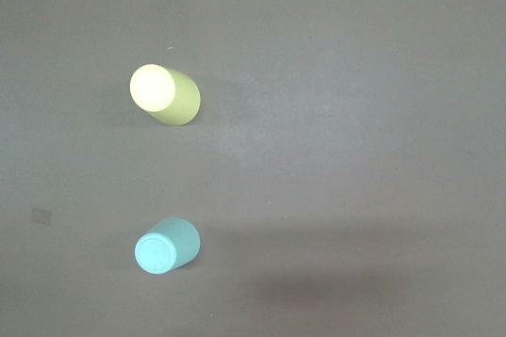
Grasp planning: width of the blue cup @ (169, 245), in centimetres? Roughly 6.7 cm
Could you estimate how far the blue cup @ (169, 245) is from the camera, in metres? Roughly 0.478 m
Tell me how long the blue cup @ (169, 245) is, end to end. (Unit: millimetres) Roughly 98 mm
